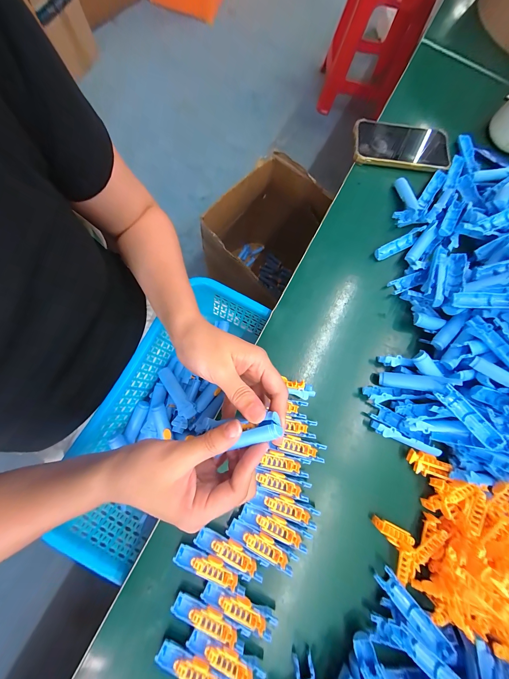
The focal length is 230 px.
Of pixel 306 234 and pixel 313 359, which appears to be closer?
pixel 313 359

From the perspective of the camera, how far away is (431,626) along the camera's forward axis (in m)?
0.226

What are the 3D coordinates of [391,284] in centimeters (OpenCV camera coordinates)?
(18.8, -7.6, 32.0)

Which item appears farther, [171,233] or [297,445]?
[171,233]

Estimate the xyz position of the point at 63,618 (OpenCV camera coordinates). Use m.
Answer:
(-0.770, 1.129, 0.941)

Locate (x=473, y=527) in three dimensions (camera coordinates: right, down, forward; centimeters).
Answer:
(22.4, 19.2, 23.8)

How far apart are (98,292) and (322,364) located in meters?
0.288

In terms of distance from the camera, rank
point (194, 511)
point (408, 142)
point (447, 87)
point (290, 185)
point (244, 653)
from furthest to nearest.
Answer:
point (290, 185), point (447, 87), point (408, 142), point (244, 653), point (194, 511)

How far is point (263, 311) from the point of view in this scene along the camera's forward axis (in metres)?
0.326

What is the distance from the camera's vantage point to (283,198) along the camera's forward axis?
807mm

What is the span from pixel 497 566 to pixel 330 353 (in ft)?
0.816

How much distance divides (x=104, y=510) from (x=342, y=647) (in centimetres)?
31.4

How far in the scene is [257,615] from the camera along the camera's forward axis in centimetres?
22.8

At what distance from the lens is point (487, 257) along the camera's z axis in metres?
0.319

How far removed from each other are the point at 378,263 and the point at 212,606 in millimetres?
444

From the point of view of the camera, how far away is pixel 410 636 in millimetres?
226

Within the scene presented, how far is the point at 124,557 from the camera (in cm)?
27.5

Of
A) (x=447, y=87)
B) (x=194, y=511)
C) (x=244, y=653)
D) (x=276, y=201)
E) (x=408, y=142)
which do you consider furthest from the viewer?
(x=276, y=201)

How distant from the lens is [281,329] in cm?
30.1

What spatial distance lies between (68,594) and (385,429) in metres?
1.569

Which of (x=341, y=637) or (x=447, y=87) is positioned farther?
(x=447, y=87)

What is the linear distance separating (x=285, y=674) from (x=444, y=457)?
285mm

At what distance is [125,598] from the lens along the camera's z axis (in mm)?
234
